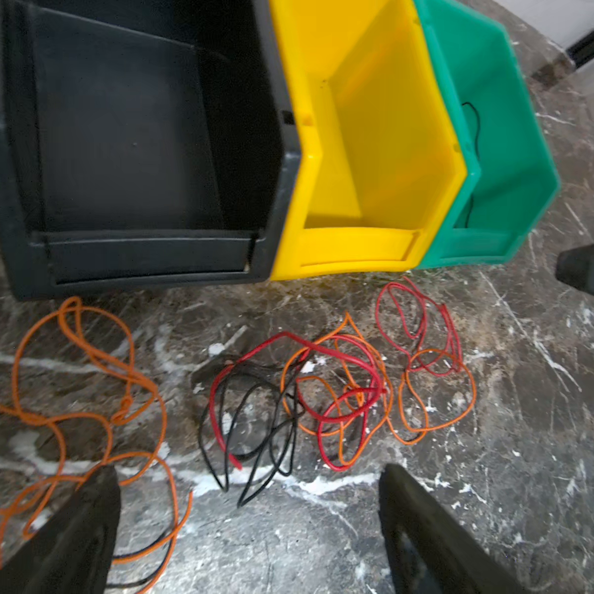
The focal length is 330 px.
> Suppose a robot drags the green plastic bin seen at <512, 186> a little to the left. Relative to the image, is that toward the centre or away from the centre?
Toward the centre.
> Assuming x increases rightward, does the green plastic bin seen at <512, 186> have a smaller x-coordinate than the image's centre pixel?
No.
